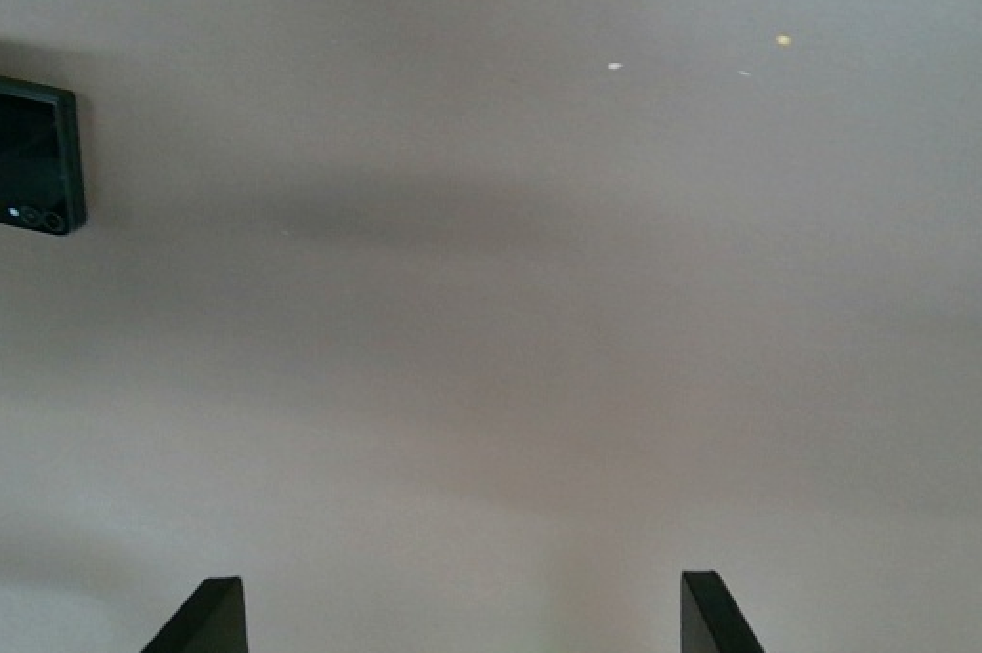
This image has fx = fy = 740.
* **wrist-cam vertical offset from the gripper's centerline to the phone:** Up: 13 cm
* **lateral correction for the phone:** Left: 26 cm
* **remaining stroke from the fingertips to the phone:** 26 cm
